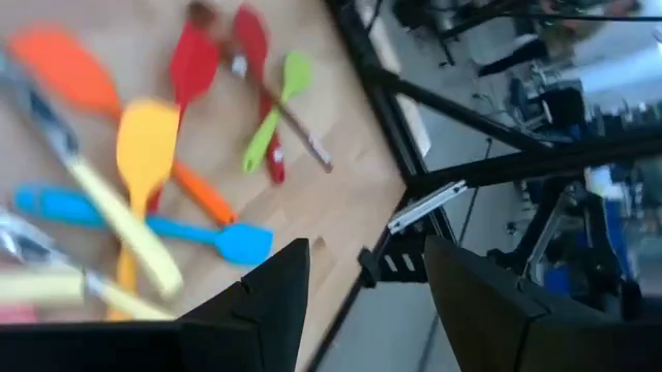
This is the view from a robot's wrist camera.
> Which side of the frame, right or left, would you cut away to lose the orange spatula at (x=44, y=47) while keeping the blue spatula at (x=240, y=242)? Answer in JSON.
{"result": "left"}
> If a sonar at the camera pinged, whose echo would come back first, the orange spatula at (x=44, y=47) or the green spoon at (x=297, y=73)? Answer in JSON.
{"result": "the orange spatula"}
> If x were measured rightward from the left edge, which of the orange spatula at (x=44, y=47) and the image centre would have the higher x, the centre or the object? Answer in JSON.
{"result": "the centre"}
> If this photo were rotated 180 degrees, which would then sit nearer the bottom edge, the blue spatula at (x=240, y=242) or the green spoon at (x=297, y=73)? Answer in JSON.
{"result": "the green spoon"}
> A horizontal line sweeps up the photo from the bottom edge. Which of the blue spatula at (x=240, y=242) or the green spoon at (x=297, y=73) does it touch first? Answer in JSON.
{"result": "the blue spatula"}
